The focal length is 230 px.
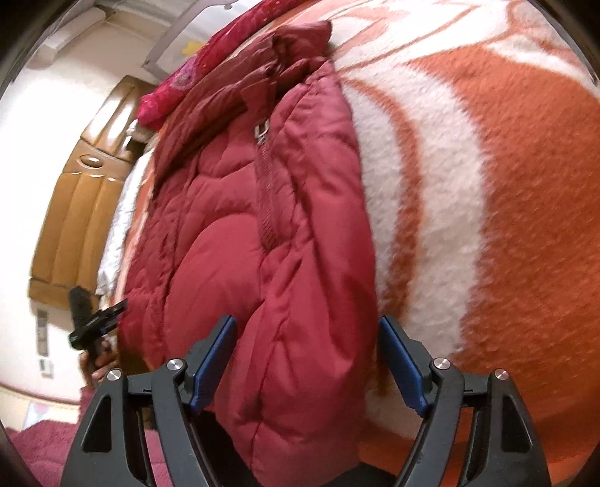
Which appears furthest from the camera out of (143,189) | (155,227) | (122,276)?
(143,189)

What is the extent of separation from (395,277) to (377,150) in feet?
0.316

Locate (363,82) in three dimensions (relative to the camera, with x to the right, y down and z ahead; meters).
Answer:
(0.065, -0.189, 0.191)

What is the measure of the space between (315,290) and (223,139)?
0.263 metres

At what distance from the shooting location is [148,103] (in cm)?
92.5

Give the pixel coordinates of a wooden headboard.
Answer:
[75, 210]

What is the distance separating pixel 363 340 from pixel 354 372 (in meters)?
0.014

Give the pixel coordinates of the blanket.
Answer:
(506, 187)

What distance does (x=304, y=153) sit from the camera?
13.6cm

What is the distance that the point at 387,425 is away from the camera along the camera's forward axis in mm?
95

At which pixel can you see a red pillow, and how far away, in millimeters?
[195,71], 771 millimeters

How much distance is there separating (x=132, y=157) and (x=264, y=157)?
5.039 feet

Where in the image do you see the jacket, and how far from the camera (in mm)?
(244, 244), 155 mm

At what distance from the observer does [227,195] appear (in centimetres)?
19.6

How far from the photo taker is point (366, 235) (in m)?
0.102

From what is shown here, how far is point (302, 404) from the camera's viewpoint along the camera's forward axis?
0.260ft

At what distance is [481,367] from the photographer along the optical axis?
0.077 m

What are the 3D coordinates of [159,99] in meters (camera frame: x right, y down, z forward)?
(-0.823, -0.900, 0.894)

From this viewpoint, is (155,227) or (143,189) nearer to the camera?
(155,227)

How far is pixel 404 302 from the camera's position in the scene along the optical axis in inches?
4.51

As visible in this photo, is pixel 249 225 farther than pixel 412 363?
Yes
